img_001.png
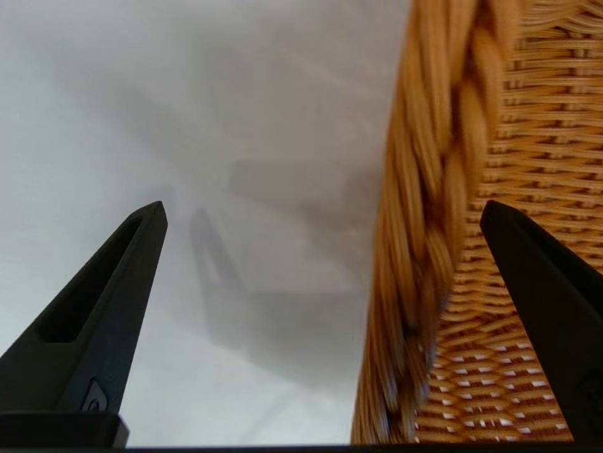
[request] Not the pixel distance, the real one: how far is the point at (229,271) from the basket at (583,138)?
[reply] 155 mm
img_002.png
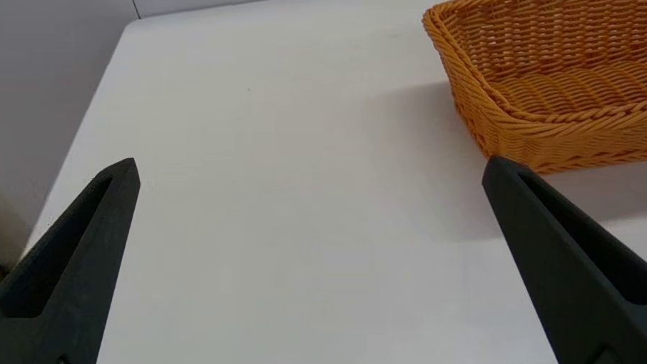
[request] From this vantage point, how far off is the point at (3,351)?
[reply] 63 mm
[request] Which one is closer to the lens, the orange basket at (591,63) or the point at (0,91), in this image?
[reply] the orange basket at (591,63)
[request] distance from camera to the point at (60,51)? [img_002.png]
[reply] 648 mm
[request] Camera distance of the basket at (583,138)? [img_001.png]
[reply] 164 mm
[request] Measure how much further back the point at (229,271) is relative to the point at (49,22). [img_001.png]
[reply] 51 mm
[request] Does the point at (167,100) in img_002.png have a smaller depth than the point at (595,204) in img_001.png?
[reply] no
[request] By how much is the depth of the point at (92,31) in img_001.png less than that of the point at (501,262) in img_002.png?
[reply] 222 mm
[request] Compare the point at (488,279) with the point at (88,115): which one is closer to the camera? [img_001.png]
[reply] the point at (88,115)
